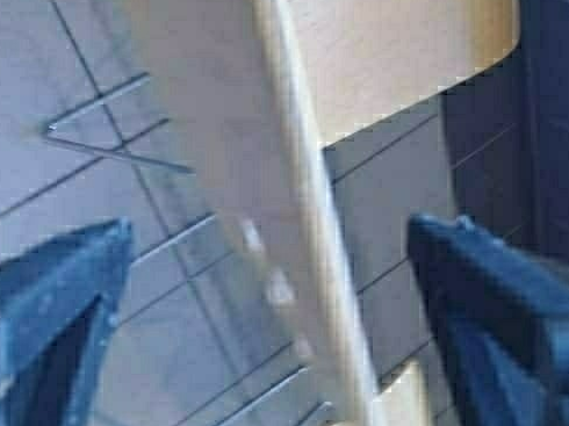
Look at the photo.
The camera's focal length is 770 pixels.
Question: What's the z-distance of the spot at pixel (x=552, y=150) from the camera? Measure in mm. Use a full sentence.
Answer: In this image, the depth of the spot at pixel (x=552, y=150) is roughly 1465 mm.

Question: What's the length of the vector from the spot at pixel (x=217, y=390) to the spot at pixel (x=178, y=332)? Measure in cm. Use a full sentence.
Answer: As the crow flies, the spot at pixel (x=217, y=390) to the spot at pixel (x=178, y=332) is 17.6 cm.

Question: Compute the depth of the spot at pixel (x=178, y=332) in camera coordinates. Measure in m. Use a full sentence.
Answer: The spot at pixel (x=178, y=332) is at a depth of 1.290 m.

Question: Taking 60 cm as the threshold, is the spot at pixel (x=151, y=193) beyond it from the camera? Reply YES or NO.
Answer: YES

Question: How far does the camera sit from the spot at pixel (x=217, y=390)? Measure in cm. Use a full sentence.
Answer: Looking through the camera, the spot at pixel (x=217, y=390) is about 140.2 cm away.

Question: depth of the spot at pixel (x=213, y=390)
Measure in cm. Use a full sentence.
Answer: The estimated depth of the spot at pixel (x=213, y=390) from the camera is 139.5 cm.

